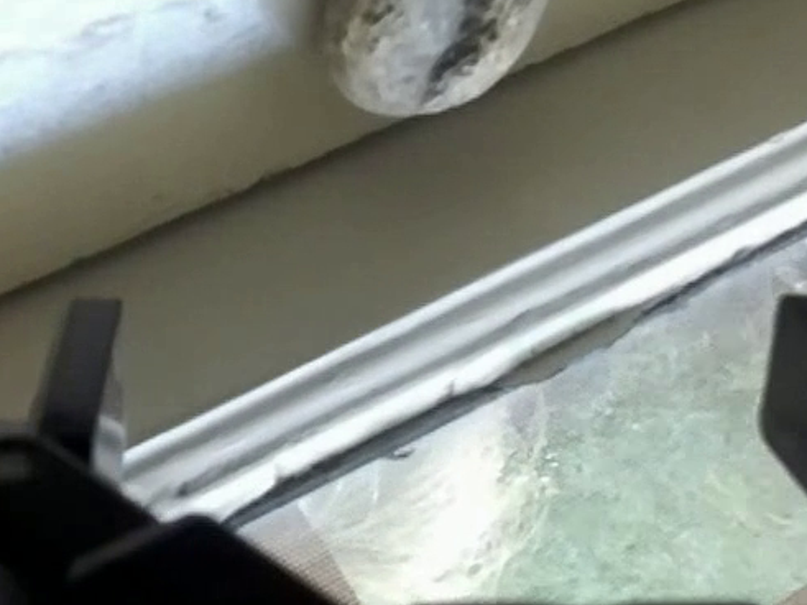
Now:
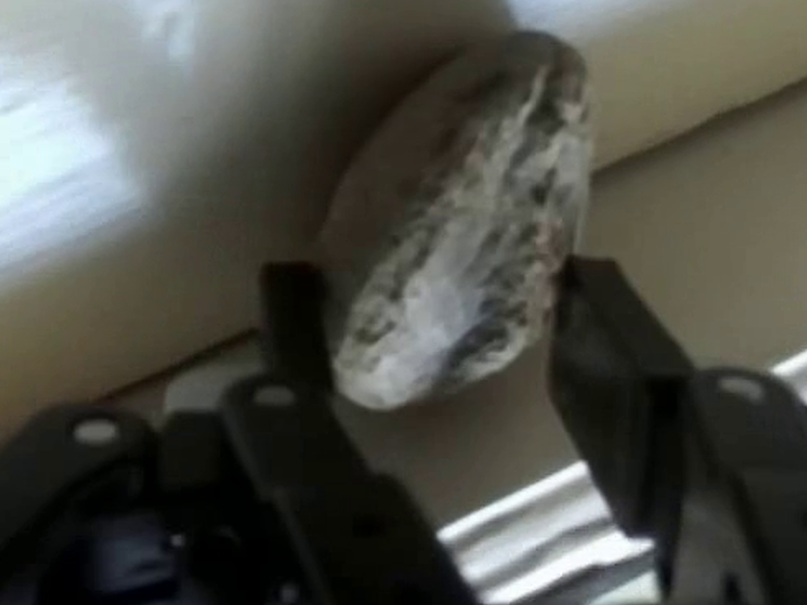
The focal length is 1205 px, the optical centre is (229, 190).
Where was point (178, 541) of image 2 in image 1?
on the gripper
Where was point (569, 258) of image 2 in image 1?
moved
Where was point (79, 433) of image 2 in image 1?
on the gripper
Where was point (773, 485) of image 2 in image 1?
on the gripper
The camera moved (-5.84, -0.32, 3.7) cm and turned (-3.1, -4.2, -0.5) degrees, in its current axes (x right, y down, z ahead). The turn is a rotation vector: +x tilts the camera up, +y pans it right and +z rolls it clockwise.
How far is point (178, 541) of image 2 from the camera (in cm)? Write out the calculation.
Match in image 1: it moves with the camera, so can't triangulate
Depth: about 11.8 cm
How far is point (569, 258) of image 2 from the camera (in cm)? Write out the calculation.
Match in image 1: it moved, so can't triangulate
Depth: about 16.2 cm
